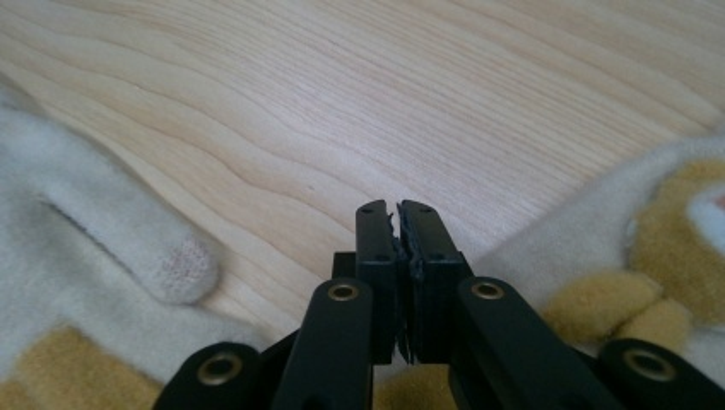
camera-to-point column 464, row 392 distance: 7.0 cm
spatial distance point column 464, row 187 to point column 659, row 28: 11.4 cm
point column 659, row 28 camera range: 15.6 cm
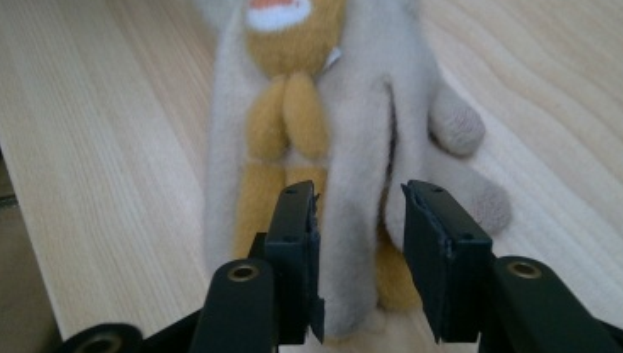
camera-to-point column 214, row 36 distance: 19.8 cm
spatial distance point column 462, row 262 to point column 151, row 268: 13.7 cm
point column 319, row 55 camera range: 13.9 cm
